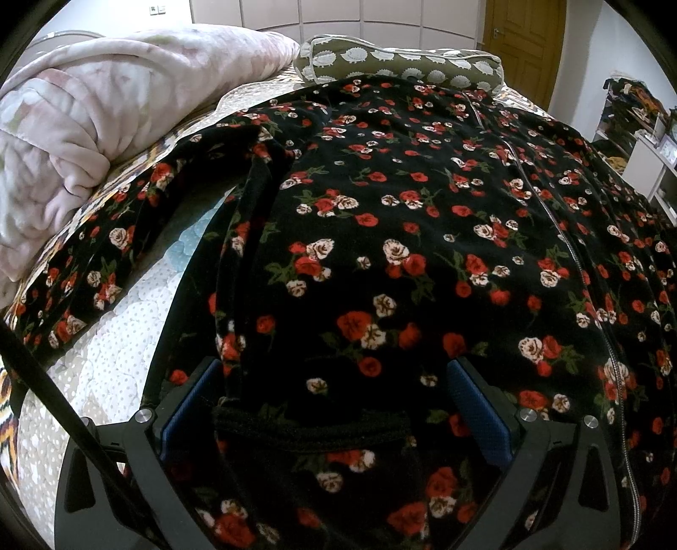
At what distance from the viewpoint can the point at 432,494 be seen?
2.56 inches

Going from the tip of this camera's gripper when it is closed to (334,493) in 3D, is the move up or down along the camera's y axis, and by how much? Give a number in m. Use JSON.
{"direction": "down", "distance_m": 0.036}

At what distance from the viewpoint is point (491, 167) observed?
0.600ft

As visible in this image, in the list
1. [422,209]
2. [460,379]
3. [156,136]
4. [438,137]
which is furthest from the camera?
[156,136]

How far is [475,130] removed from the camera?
23.2 cm

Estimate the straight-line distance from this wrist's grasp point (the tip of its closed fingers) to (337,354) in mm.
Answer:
28

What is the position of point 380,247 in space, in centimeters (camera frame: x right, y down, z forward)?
(2.3, -1.9, 13.3)

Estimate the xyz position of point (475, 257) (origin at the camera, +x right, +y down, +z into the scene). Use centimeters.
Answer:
(7.5, -1.4, 12.5)

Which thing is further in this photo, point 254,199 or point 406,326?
point 254,199

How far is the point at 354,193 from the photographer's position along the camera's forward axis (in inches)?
6.38

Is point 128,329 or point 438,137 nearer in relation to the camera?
point 128,329

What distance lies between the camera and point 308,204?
0.16m

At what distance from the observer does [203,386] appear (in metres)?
0.08

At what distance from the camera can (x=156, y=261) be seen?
142mm

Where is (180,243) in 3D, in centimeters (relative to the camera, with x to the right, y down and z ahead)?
(-10.4, -2.6, 15.0)

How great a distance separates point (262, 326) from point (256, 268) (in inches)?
1.29

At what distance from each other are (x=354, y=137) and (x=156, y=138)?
356 millimetres

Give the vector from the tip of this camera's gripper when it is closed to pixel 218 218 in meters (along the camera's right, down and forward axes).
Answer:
(-0.068, -0.073, 0.006)

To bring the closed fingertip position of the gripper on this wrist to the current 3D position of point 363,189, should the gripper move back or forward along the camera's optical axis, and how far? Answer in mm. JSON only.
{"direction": "forward", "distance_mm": 35}

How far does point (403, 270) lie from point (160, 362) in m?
0.12

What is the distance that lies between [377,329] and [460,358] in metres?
0.04

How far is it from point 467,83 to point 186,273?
53.8 centimetres

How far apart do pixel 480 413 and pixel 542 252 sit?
11.6 centimetres

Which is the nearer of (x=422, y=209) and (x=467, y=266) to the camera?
(x=467, y=266)

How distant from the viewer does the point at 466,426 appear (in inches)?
3.18

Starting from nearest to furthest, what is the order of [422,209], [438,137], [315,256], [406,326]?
[406,326]
[315,256]
[422,209]
[438,137]

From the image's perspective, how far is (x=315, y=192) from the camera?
0.17m
